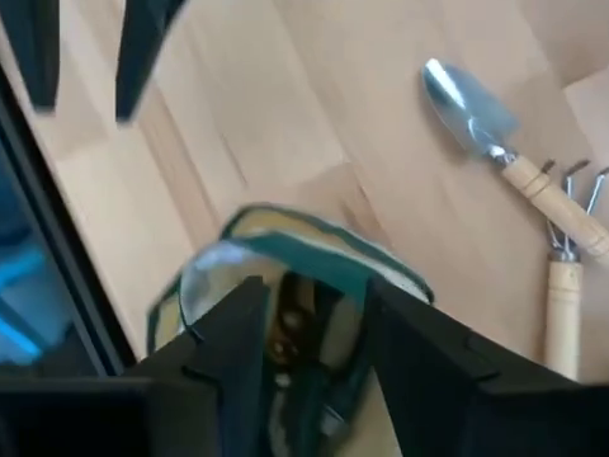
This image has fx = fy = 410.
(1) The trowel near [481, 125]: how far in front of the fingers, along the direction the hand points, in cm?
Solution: 16.9
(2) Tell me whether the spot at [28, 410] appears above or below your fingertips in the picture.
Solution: below
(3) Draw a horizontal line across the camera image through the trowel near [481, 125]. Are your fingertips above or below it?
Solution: below
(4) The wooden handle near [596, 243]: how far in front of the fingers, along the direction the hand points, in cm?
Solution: 12.3
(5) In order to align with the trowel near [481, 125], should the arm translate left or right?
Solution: right
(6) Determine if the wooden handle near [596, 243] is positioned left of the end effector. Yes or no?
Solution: no
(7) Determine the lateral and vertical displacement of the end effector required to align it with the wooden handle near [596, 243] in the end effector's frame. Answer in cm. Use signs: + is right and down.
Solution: [17.3, 3.7]
